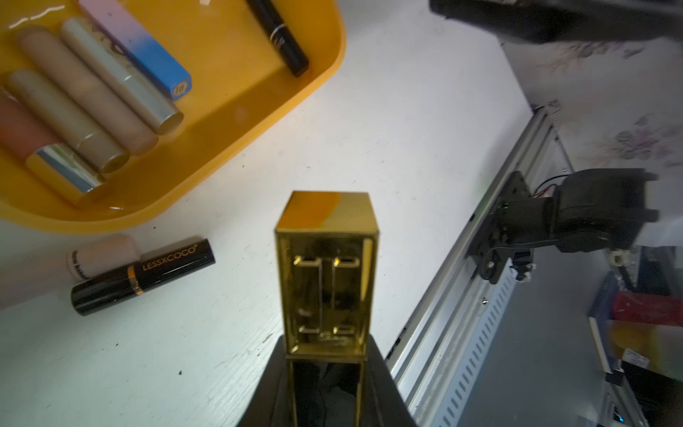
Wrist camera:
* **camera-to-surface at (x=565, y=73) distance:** 48 centimetres
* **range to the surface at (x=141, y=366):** 17 centimetres
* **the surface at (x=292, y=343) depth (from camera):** 7 centimetres
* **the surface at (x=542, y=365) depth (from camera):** 41 centimetres
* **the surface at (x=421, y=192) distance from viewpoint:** 32 centimetres
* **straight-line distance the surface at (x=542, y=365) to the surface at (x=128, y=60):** 65 centimetres
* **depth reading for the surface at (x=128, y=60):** 17 centimetres
